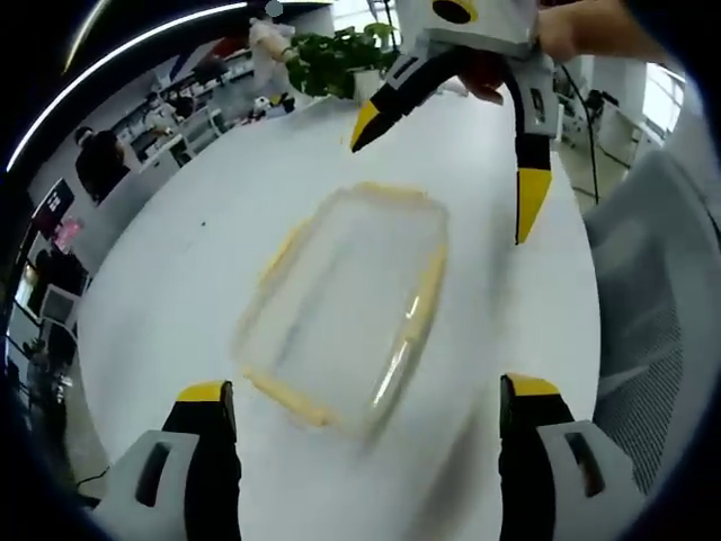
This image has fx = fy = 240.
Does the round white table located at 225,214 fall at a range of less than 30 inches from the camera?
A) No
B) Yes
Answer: B
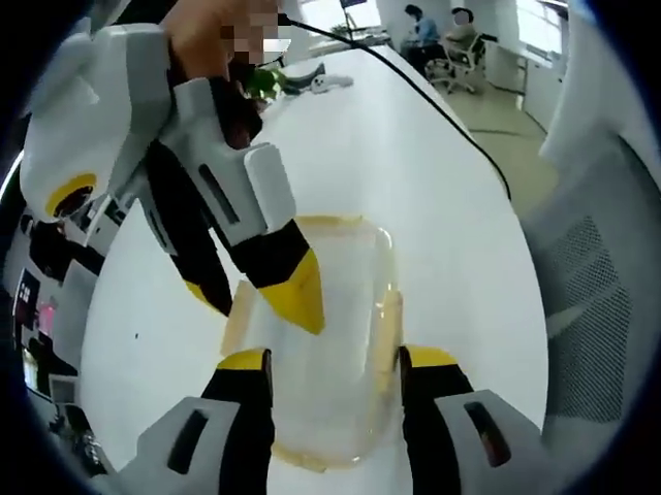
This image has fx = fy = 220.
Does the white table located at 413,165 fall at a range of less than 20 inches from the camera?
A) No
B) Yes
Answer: B
